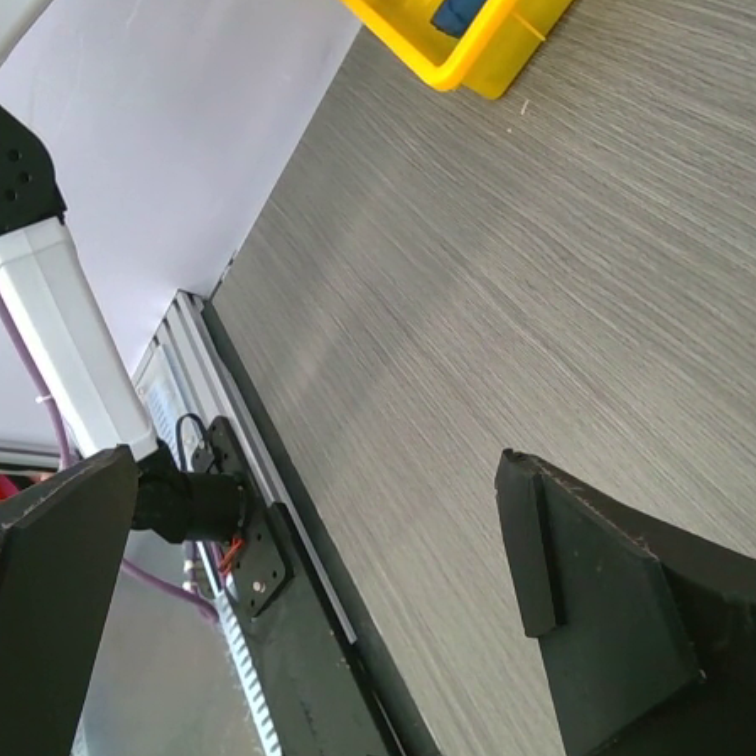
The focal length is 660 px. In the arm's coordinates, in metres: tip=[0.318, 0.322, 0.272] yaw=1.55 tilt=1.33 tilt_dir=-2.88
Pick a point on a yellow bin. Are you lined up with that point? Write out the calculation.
Yellow bin: at (515, 22)
Spot straight below the gripper: (729, 540)
Error right in the image ≈ -0.051 m
Error up in the image ≈ 0.321 m
Image right, in the arm's axes = (cos(yaw), sin(yaw)) = (cos(1.55), sin(1.55)) = (0.021, 1.000)
Image up, in the arm's axes = (-sin(yaw), cos(yaw)) = (-1.000, 0.021)
Move = error right × image right + error up × image up = -0.051 × (0.021, 1.000) + 0.321 × (-1.000, 0.021) = (-0.322, -0.044) m
New position = tip + move = (0.318, 0.322) + (-0.322, -0.044) = (-0.004, 0.278) m
Distance to move = √((-0.322)² + (-0.044)²) = 0.325 m
Lined up (within 0.02 m)? 0.325 ≥ 0.02, so no
